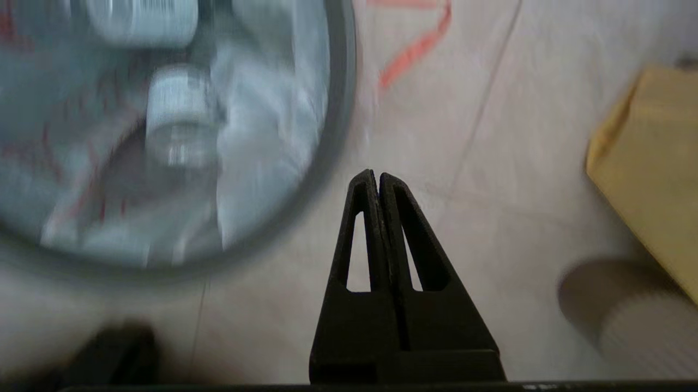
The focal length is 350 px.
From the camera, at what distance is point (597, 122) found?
0.467 meters

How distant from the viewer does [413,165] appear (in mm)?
481

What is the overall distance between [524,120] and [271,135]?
15.06 inches

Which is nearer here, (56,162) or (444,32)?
(56,162)

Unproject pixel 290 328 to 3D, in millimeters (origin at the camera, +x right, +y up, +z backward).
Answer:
(-97, -206, -553)

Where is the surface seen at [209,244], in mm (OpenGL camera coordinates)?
(-86, -28, -212)

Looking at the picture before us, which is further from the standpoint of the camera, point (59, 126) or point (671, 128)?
point (671, 128)

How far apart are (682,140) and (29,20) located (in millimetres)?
583

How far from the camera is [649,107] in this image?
40.2 cm

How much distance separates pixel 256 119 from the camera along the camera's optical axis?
0.696 ft

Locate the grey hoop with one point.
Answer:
(341,108)

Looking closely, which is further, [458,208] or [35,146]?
[458,208]

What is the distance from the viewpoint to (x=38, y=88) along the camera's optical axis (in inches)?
9.55

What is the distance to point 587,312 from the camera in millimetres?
486

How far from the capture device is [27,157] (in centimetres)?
22.8

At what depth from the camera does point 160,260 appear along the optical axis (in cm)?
21.4

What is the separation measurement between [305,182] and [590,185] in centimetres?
47.6

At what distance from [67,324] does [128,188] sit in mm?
448
